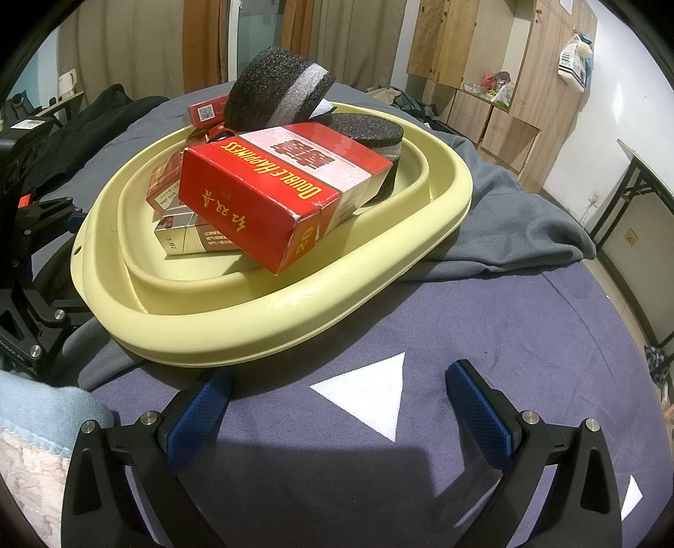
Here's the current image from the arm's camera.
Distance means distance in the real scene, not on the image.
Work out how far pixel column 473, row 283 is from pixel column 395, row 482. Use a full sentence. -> The Euclidean distance from pixel column 473, row 283 to pixel column 395, row 482 measures 10.0 centimeters.
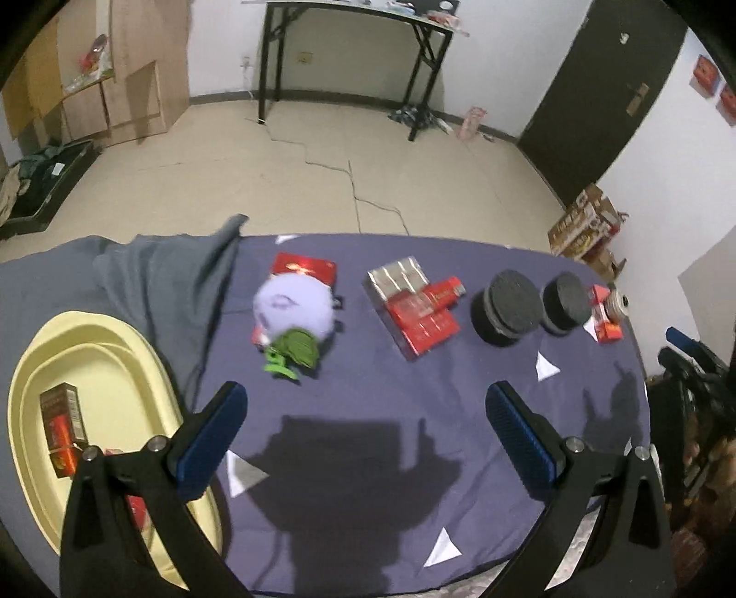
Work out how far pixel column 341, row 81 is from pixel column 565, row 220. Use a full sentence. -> The Euclidean distance from pixel column 341, row 81 to pixel column 565, row 220 measures 146.0 centimeters.
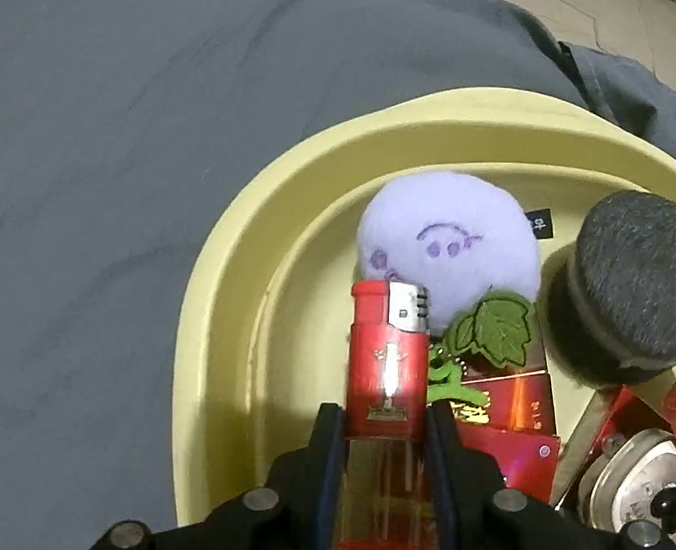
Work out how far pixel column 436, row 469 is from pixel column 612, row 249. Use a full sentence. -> The Euclidean distance from pixel column 436, row 469 to pixel column 612, row 249 measures 10.3 centimeters.
